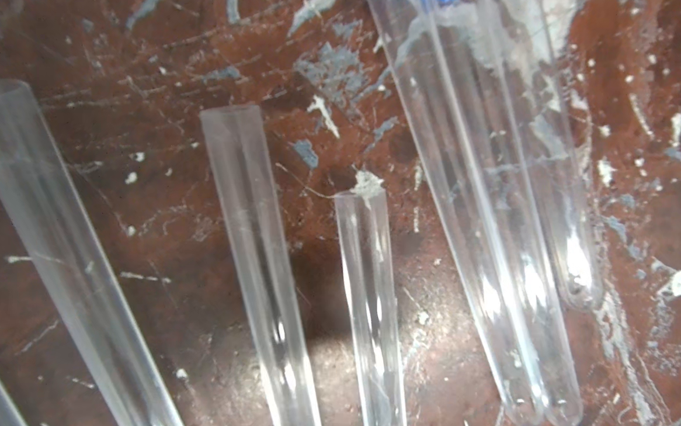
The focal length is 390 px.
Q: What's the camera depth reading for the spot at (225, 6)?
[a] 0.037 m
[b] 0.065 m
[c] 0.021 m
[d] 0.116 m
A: d
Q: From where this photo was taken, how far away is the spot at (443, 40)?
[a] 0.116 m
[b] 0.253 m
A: a
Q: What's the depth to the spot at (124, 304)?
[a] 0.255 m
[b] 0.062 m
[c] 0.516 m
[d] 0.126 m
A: d
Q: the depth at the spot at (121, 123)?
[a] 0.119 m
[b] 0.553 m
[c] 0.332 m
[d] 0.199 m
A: a
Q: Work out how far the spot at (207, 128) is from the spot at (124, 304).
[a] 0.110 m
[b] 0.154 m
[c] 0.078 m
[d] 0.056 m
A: d
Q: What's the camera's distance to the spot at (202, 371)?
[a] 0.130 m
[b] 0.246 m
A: a
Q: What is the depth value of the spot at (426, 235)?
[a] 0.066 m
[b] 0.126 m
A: b
